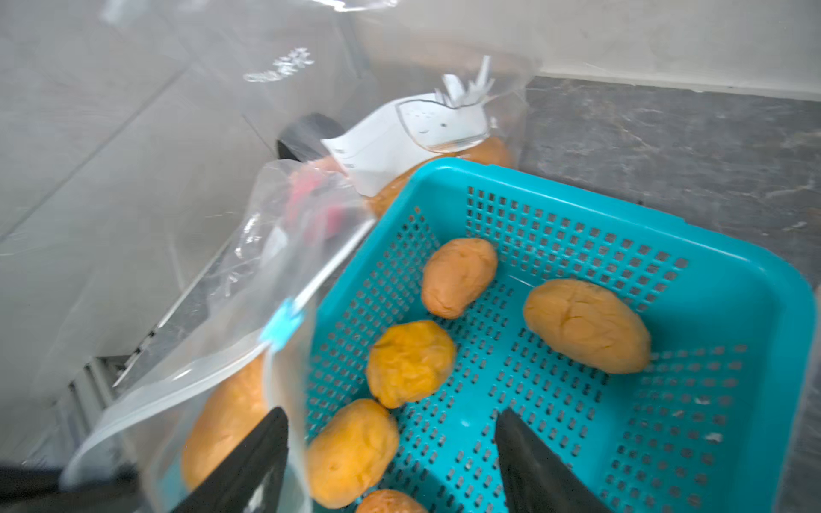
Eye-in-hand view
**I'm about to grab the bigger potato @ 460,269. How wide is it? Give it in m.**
I'd put it at 0.058 m.

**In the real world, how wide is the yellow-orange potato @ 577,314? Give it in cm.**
It measures about 5.9 cm.

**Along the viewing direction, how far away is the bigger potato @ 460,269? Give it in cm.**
It's 27.4 cm away.

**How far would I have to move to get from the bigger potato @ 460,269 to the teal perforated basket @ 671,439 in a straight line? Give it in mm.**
Roughly 174 mm in a straight line.

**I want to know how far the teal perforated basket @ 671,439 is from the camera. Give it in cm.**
It's roughly 17.9 cm from the lens.

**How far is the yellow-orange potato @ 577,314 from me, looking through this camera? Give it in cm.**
Around 22.4 cm.

